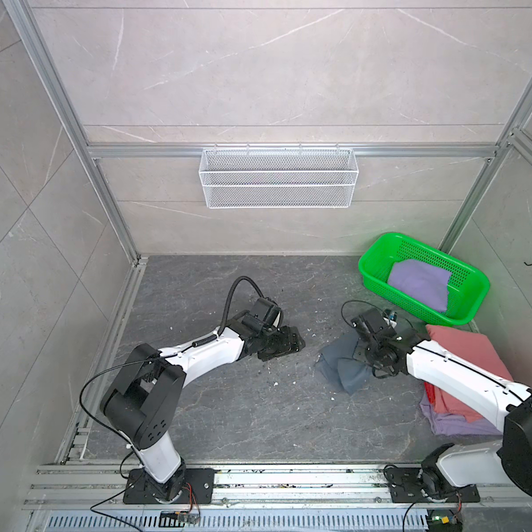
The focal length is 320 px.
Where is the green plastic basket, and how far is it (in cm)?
(468, 285), 107.1 cm
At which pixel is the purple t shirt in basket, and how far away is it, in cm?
(426, 285), 110.7 cm
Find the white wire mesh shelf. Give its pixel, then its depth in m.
(225, 183), 0.952 m
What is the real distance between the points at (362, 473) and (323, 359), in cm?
29.3
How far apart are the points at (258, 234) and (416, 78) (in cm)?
65.8
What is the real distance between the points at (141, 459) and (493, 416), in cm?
56.6
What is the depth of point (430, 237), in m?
1.21
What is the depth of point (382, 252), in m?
1.17
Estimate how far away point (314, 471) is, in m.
0.79
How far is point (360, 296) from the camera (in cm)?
111.0
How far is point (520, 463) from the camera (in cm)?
43.9
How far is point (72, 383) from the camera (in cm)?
90.0
